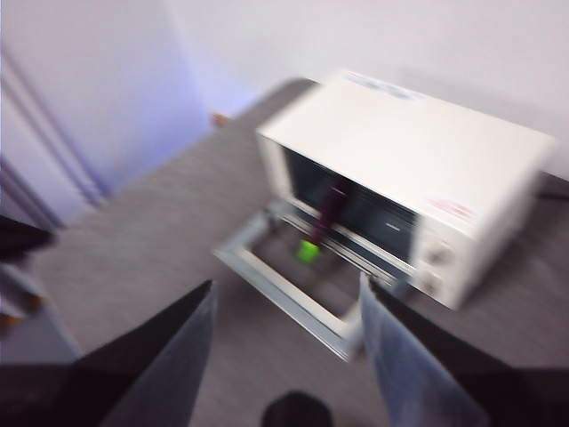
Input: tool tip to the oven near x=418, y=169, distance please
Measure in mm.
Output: About 421 mm straight-line.
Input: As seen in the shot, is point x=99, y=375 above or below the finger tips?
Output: Point x=99, y=375 appears below the finger tips in the shot.
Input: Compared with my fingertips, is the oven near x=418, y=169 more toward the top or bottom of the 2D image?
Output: The oven near x=418, y=169 is closer to the top edge than the fingertips.
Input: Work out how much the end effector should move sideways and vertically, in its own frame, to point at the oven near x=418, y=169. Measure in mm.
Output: You'd move 163 mm to the right and 63 mm down.
